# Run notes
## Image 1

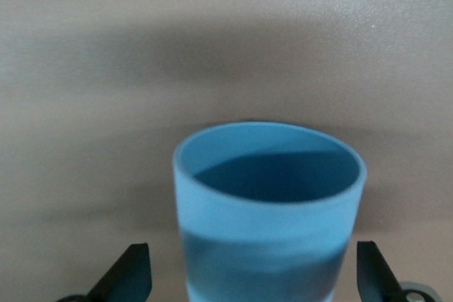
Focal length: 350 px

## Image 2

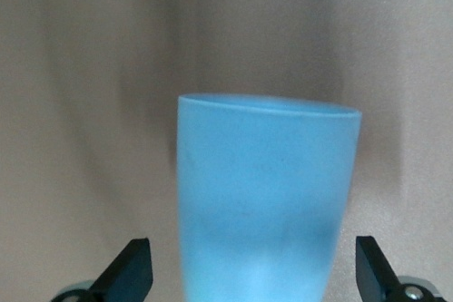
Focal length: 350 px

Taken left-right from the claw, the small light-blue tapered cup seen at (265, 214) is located 0.6 cm right.
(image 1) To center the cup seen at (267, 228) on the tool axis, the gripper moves 0.7 cm right and 3.0 cm up.
